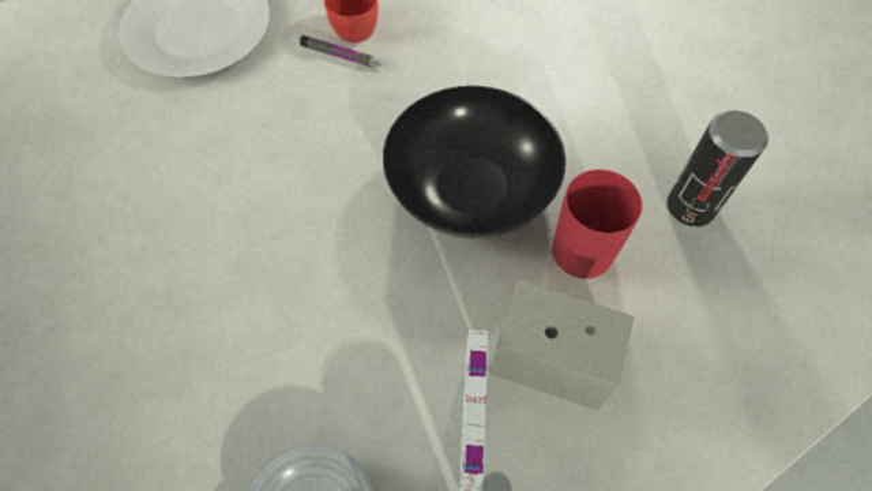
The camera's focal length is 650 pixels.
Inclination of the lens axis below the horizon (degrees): 62
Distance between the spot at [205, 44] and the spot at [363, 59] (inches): 8.0
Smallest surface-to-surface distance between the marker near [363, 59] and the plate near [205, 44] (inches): 1.7
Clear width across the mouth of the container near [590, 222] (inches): 2.7
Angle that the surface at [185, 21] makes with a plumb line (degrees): 90
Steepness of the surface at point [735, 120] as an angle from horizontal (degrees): 0
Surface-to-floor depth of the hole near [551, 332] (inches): 0.8
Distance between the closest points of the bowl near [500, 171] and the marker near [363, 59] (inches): 4.5
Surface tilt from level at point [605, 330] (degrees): 0
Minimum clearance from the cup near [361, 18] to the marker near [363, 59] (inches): 0.5
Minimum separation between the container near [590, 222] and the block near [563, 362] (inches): 2.3
